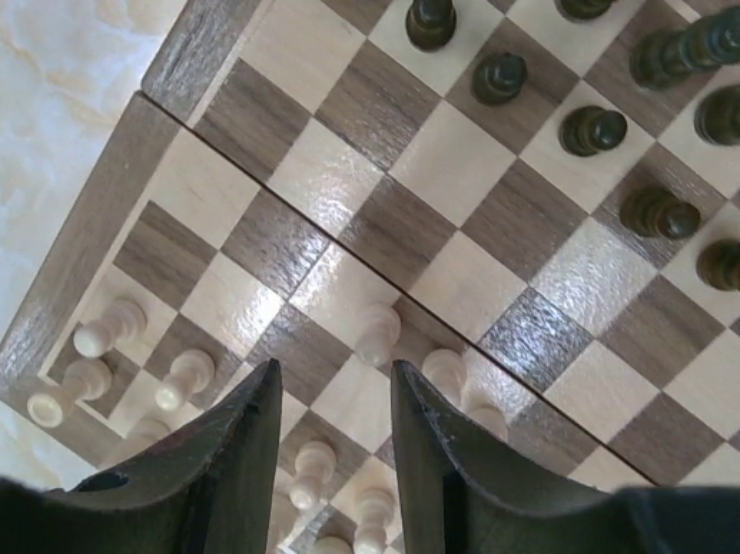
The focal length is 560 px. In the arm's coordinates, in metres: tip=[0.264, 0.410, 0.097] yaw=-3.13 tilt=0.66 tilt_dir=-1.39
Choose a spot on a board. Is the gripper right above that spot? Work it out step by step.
Board: pixel (324, 176)
Spot straight below the gripper: (358, 319)
Error right in the picture ≈ -0.011 m
Error up in the picture ≈ 0.049 m
Picture right, in the arm's axes = (cos(yaw), sin(yaw)) = (cos(-3.13), sin(-3.13)) = (-1.000, -0.012)
Picture up, in the arm's axes = (-sin(yaw), cos(yaw)) = (0.012, -1.000)
Move = error right × picture right + error up × picture up = -0.011 × (-1.000, -0.012) + 0.049 × (0.012, -1.000) = (0.012, -0.049) m
Target = tip + move = (0.264, 0.410) + (0.012, -0.049) = (0.276, 0.361) m
Length of the move = √(0.012² + (-0.049)²) = 0.050 m
Lined up (within 0.02 m)? 0.050 ≥ 0.02, so no
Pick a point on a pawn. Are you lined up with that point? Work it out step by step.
Pawn: pixel (88, 377)
Spot straight below the gripper: (358, 319)
Error right in the picture ≈ -0.103 m
Error up in the picture ≈ -0.026 m
Picture right, in the arm's axes = (cos(yaw), sin(yaw)) = (cos(-3.13), sin(-3.13)) = (-1.000, -0.012)
Picture up, in the arm's axes = (-sin(yaw), cos(yaw)) = (0.012, -1.000)
Move = error right × picture right + error up × picture up = -0.103 × (-1.000, -0.012) + (-0.026) × (0.012, -1.000) = (0.103, 0.027) m
Target = tip + move = (0.264, 0.410) + (0.103, 0.027) = (0.367, 0.437) m
Length of the move = √(0.103² + 0.027²) = 0.106 m
Lined up (within 0.02 m)? 0.106 ≥ 0.02, so no
